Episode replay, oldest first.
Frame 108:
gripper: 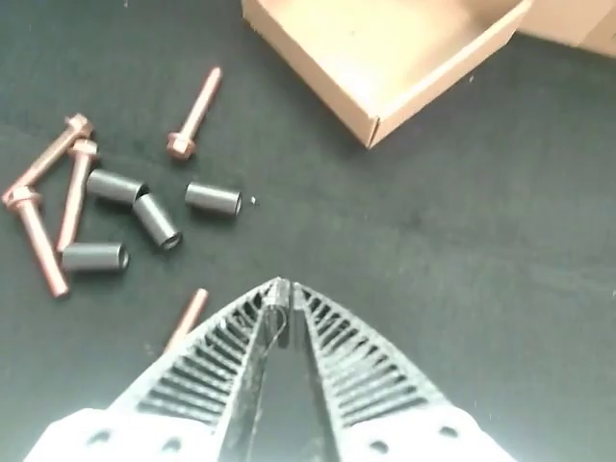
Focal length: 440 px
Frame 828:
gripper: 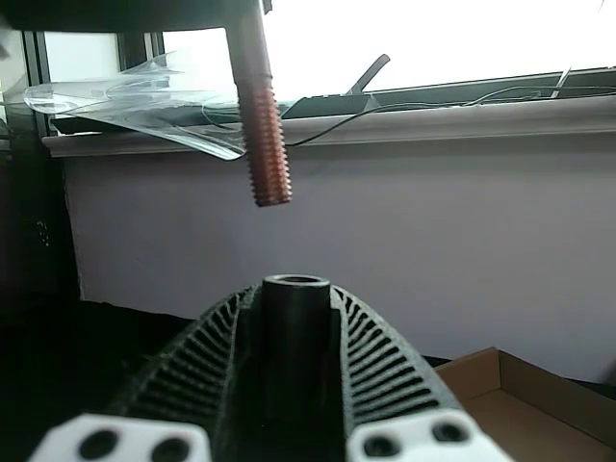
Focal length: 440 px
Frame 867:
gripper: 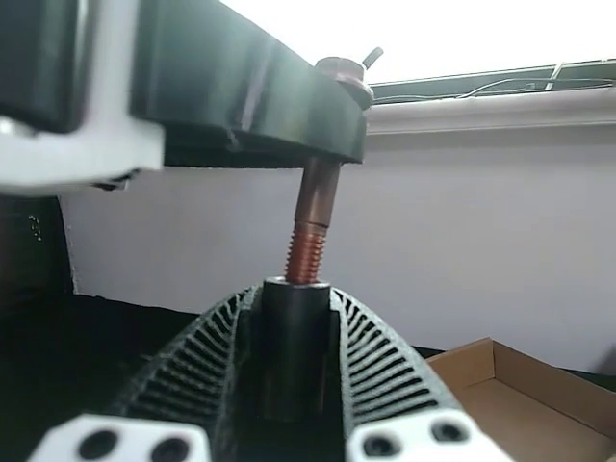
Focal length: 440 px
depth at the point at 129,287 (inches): 26
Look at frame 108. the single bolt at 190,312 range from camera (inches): 11
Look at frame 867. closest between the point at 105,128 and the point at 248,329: point at 105,128
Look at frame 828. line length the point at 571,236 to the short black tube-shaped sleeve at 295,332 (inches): 16
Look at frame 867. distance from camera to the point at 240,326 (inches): 4
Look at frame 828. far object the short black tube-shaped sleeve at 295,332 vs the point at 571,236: point at 571,236
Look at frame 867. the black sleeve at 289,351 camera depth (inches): 5
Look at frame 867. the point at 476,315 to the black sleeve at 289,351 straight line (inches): 16
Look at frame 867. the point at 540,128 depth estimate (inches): 16
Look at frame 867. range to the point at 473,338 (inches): 19
